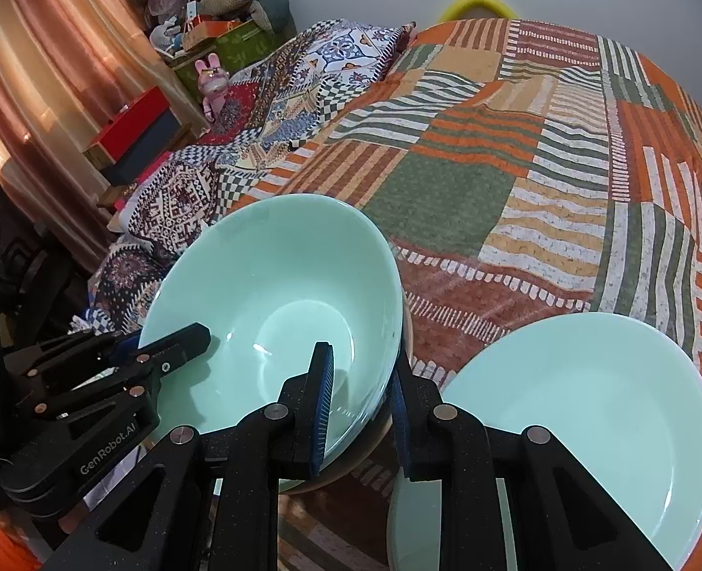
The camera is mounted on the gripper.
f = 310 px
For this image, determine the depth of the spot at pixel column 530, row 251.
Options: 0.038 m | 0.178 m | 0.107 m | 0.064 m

0.178 m

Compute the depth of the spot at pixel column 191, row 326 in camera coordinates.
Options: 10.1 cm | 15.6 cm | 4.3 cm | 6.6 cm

15.6 cm

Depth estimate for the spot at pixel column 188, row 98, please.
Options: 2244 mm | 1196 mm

1196 mm

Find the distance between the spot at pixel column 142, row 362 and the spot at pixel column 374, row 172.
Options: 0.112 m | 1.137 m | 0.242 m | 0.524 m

0.242 m

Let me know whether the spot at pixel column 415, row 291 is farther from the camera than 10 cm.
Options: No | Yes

Yes

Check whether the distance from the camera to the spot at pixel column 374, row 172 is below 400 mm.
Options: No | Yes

Yes

